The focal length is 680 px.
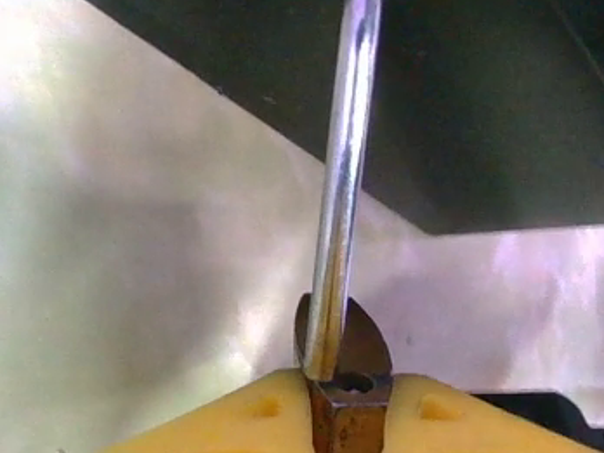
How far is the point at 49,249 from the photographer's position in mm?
109

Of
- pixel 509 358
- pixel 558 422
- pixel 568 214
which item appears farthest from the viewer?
pixel 509 358

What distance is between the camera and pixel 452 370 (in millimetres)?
202

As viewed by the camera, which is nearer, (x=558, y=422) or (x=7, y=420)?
(x=7, y=420)

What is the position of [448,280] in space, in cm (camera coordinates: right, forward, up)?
(4.4, 20.4, -1.6)

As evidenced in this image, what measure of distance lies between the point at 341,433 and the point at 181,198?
62mm

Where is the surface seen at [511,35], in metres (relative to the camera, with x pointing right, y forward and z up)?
(0.031, 0.097, 0.028)

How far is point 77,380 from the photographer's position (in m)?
0.112

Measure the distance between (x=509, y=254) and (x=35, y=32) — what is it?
0.584 ft

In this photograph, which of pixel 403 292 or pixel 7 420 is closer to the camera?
pixel 7 420

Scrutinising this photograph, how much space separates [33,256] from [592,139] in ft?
0.319

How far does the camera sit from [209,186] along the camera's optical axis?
0.134 meters

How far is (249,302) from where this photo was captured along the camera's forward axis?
141 mm

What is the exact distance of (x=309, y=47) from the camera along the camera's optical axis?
4.50 inches

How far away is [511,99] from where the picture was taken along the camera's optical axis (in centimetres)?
11.4

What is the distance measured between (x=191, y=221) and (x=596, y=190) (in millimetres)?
84

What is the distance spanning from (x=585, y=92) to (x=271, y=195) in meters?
0.068

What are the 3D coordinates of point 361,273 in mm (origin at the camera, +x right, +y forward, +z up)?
(15, 171, -11)

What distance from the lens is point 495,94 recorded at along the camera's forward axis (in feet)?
0.372

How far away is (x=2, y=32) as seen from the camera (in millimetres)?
104

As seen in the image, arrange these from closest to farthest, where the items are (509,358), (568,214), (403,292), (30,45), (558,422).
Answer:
(30,45) → (558,422) → (568,214) → (403,292) → (509,358)

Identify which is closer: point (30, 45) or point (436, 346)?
point (30, 45)

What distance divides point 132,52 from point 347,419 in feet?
0.251
